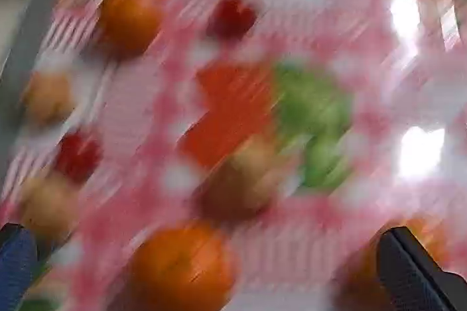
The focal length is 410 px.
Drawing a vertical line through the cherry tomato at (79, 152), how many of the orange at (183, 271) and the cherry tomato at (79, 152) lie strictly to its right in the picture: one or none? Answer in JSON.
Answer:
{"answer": "one"}
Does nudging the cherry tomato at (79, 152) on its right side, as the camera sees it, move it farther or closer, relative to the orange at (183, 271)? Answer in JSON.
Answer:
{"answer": "farther"}
